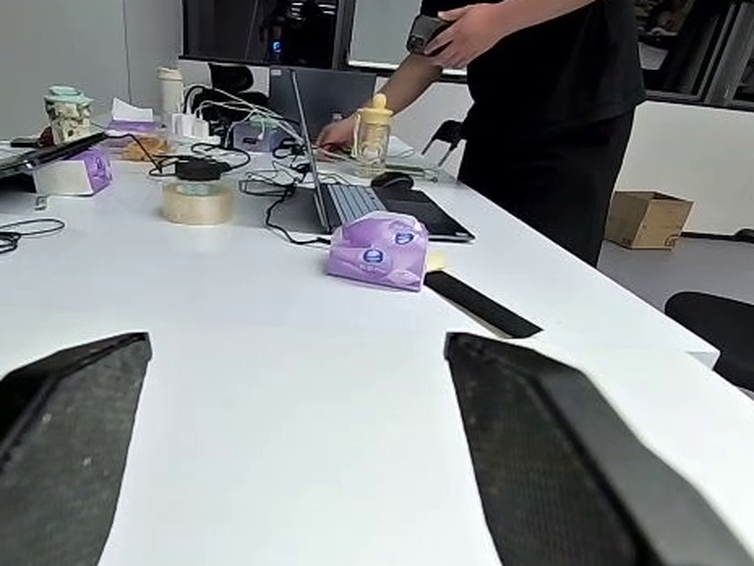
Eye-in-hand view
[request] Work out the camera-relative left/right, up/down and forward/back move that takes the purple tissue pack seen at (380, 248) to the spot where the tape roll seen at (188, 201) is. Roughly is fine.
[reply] left by 26 centimetres; up by 9 centimetres; forward by 16 centimetres
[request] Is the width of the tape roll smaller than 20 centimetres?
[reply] yes
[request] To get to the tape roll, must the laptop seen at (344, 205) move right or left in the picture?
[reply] left
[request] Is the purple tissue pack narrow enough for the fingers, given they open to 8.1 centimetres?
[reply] no
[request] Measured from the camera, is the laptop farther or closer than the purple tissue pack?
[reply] farther
